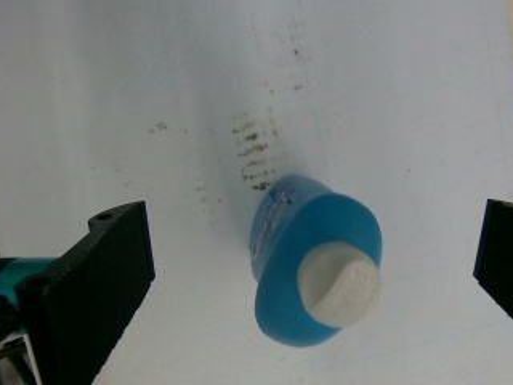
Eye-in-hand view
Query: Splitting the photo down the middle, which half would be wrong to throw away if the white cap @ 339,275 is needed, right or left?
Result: Right
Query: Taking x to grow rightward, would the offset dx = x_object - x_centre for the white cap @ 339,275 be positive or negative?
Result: Positive
